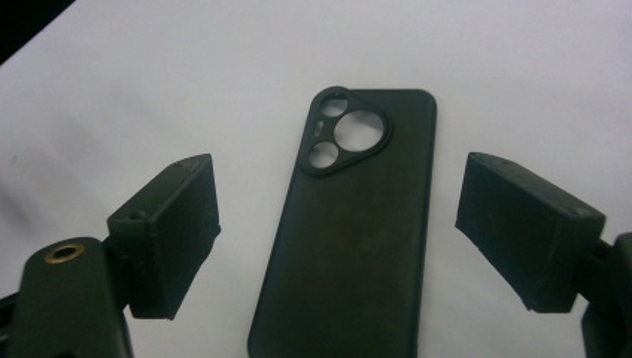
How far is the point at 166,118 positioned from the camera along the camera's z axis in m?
0.25

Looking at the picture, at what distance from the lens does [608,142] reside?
161 millimetres

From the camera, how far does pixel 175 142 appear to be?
0.24 metres

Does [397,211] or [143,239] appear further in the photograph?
[397,211]

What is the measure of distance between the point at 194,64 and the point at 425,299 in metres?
0.25

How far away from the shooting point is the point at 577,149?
0.534 ft

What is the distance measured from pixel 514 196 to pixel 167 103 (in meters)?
0.26

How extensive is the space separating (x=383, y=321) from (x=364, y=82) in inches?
5.84

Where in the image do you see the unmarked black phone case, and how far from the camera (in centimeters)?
(349, 230), 16.5 centimeters

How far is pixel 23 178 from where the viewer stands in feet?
0.88

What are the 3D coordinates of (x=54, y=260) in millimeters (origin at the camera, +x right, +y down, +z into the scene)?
(-52, 16, 64)

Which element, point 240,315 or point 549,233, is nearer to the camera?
point 549,233

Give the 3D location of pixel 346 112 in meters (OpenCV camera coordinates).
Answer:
(0.019, -0.040, 0.196)

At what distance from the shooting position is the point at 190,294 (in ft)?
0.60

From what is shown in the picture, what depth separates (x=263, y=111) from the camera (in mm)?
230

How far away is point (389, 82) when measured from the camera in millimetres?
213

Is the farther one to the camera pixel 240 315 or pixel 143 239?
pixel 240 315

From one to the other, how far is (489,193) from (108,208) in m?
0.24
